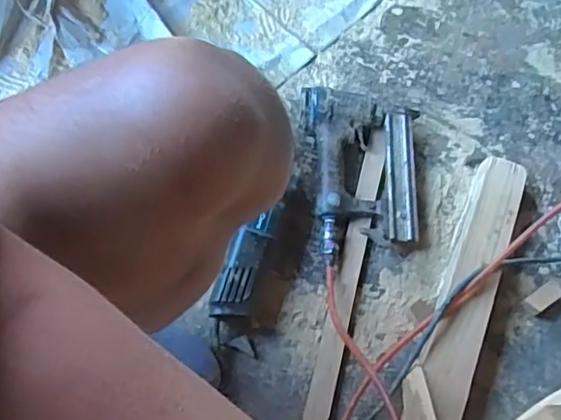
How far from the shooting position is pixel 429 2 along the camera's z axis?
95.8cm

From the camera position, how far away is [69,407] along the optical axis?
0.565 feet

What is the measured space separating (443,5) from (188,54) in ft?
2.498

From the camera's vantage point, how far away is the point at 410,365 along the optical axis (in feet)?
2.320

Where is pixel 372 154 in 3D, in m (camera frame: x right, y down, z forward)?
(0.126, -0.076, 0.825)

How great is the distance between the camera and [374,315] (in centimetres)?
76.0

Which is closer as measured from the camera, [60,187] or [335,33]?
[60,187]

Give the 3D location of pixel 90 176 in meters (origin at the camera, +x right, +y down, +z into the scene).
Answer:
(-0.088, -0.015, 0.279)

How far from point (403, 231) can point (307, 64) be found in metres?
0.295

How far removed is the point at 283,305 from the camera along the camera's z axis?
0.755 m

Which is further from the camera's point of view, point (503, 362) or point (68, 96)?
point (503, 362)

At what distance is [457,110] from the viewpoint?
0.887 meters

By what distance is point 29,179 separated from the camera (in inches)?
11.38

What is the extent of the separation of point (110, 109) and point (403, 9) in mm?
768

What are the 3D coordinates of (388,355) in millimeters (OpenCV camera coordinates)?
(132, 178, 733)

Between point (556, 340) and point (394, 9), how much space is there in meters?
0.546

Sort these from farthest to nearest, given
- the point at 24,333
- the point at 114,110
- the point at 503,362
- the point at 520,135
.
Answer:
the point at 520,135, the point at 503,362, the point at 114,110, the point at 24,333

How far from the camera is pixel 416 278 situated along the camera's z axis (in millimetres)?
776

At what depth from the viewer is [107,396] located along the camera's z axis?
0.175 meters

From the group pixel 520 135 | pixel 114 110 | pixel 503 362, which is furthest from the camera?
pixel 520 135

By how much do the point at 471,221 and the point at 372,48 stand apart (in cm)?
31.2

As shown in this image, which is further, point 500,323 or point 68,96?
point 500,323

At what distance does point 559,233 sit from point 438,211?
167mm
